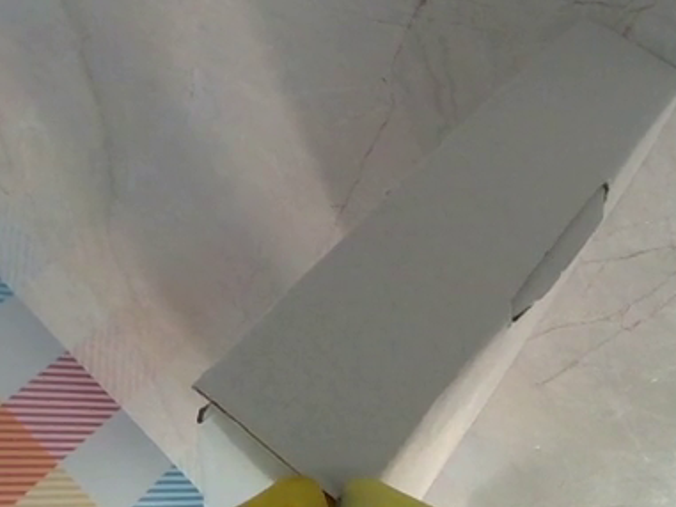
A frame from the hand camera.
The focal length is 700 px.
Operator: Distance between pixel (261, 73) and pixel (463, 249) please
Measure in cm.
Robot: 15.4
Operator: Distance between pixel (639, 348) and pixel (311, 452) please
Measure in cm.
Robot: 15.4
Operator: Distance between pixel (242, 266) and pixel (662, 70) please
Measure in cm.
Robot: 23.4
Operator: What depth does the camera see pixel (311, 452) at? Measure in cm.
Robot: 9.5
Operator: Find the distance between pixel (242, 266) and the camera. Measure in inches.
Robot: 13.8
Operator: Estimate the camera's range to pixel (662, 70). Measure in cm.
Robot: 15.5
